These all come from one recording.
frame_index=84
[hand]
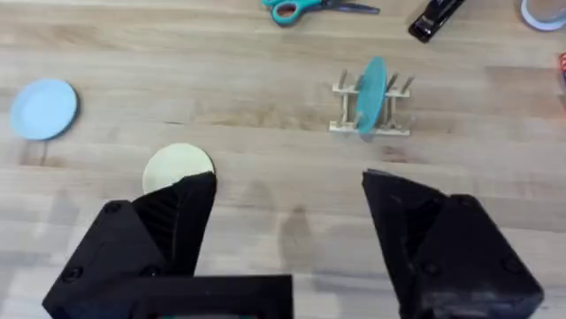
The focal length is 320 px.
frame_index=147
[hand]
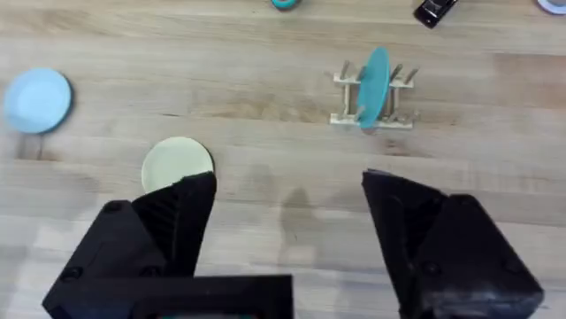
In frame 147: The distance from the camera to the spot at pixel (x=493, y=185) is 49.4 cm.
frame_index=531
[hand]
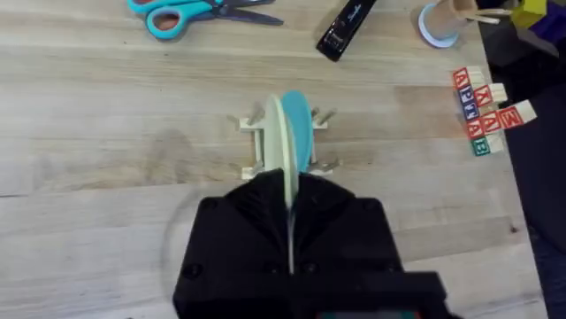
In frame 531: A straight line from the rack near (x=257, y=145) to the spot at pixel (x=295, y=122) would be 8.1 cm long.
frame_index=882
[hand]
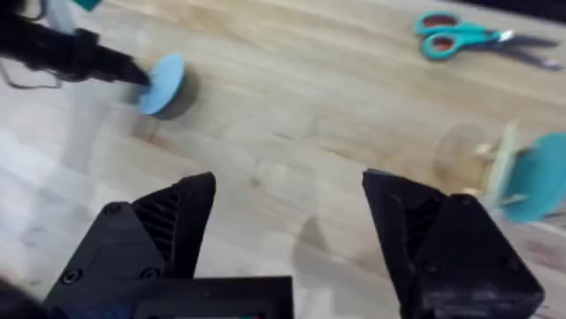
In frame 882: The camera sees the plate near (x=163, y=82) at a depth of 53.9 cm.
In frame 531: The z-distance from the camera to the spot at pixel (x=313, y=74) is 49.6 cm.
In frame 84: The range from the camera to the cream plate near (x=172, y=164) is 53.1 cm.
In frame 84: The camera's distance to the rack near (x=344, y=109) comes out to 53.2 cm.
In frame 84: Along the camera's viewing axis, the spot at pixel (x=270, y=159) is 52.7 cm out.
